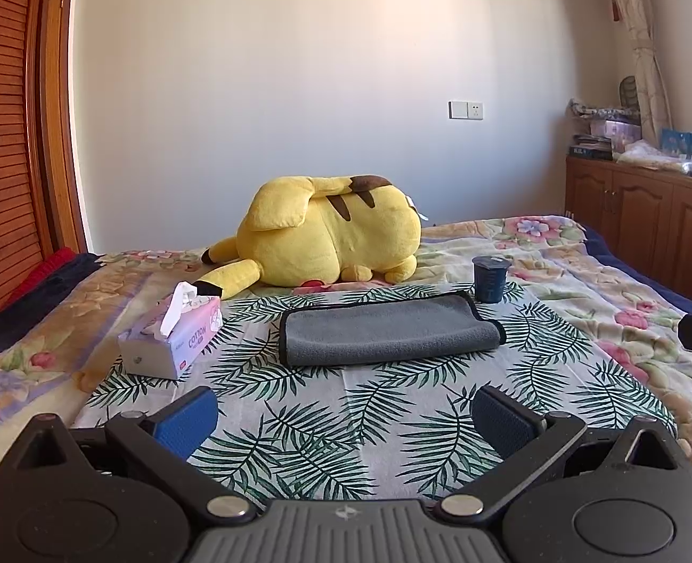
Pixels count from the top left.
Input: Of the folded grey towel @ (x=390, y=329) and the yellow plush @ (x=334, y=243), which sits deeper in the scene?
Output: the yellow plush
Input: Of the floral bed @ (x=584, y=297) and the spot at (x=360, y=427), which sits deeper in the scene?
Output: the floral bed @ (x=584, y=297)
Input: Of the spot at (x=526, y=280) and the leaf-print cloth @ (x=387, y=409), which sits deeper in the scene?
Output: the spot at (x=526, y=280)
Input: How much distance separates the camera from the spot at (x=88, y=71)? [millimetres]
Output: 1423 millimetres
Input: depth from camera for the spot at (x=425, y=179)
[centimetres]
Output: 176.3 centimetres
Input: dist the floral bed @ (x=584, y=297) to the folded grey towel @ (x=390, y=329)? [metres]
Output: 0.424 metres
